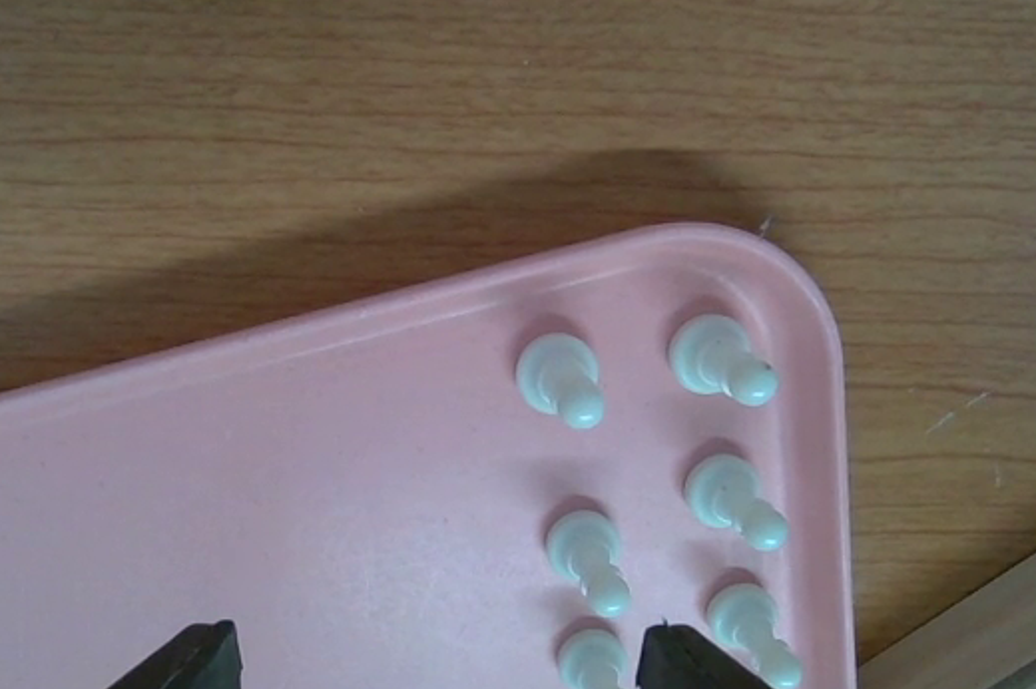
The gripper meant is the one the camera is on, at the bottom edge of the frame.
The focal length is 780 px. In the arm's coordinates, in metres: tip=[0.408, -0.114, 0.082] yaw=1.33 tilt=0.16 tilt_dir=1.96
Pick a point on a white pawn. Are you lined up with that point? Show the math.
White pawn: pixel (712, 357)
Going straight down, the gripper lands at: (399, 456)
Gap right in the picture ≈ 0.059 m
Gap up in the picture ≈ 0.022 m
Picture right, in the arm's axes = (cos(yaw), sin(yaw)) = (cos(1.33), sin(1.33)) = (0.238, 0.971)
Picture up, in the arm's axes = (-sin(yaw), cos(yaw)) = (-0.971, 0.238)
Move = gap right × picture right + gap up × picture up = 0.059 × (0.238, 0.971) + 0.022 × (-0.971, 0.238) = (-0.007, 0.063) m
New position = tip + move = (0.408, -0.114) + (-0.007, 0.063) = (0.401, -0.051) m
Distance to move = √((-0.007)² + 0.063²) = 0.063 m
Lined up (within 0.02 m)? 0.063 ≥ 0.02, so no
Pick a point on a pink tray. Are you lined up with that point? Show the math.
Pink tray: pixel (339, 482)
Going straight down, the gripper lands at: (399, 456)
Gap right in the picture ≈ -0.012 m
Gap up in the picture ≈ -0.005 m
Picture right, in the arm's axes = (cos(yaw), sin(yaw)) = (cos(1.33), sin(1.33)) = (0.238, 0.971)
Picture up, in the arm's axes = (-sin(yaw), cos(yaw)) = (-0.971, 0.238)
Move = gap right × picture right + gap up × picture up = -0.012 × (0.238, 0.971) + (-0.005) × (-0.971, 0.238) = (0.002, -0.013) m
New position = tip + move = (0.408, -0.114) + (0.002, -0.013) = (0.410, -0.127) m
Distance to move = √(0.002² + (-0.013)²) = 0.013 m
Lined up (within 0.02 m)? 0.013 < 0.02, so yes
